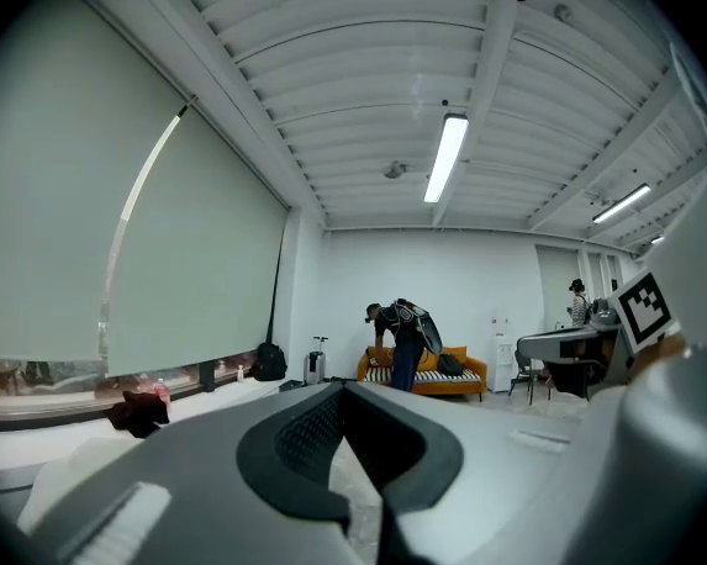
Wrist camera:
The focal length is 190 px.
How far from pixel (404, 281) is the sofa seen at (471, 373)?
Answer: Around 1.75 metres, point to point.
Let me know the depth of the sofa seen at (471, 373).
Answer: About 2.17 metres.
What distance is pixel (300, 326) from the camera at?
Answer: 2.42 metres.
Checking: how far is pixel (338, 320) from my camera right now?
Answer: The depth is 3.13 metres.
